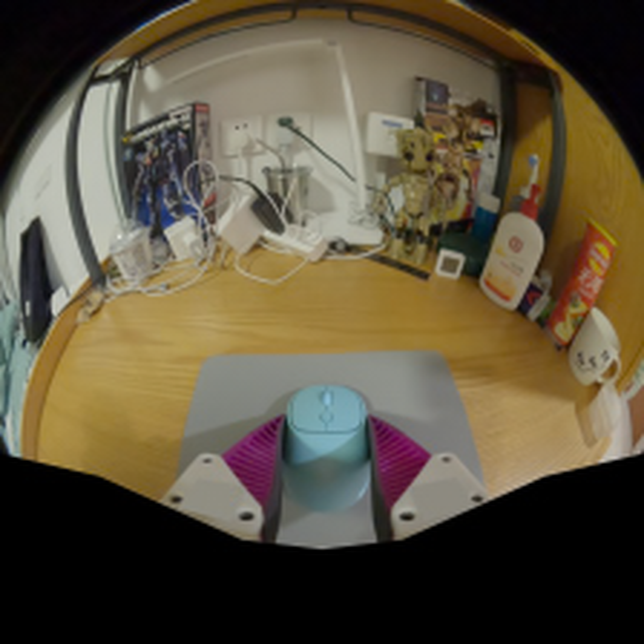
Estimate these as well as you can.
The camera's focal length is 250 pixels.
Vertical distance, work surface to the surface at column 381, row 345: 0 millimetres
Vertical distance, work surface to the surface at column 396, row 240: 32 millimetres
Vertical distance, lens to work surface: 205 millimetres
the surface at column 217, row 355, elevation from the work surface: 0 millimetres
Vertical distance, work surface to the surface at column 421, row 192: 111 millimetres
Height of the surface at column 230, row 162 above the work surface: 150 millimetres
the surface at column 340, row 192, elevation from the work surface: 66 millimetres
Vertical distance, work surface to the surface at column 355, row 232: 22 millimetres
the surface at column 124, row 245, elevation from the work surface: 76 millimetres
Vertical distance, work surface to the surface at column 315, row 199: 49 millimetres
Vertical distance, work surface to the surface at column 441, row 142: 214 millimetres
